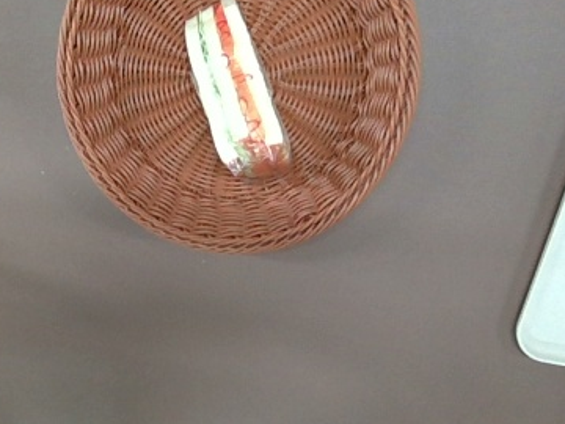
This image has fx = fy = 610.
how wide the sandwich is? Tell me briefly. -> It's about 50 mm across.
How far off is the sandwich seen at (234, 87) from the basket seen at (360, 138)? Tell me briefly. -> About 133 mm apart.
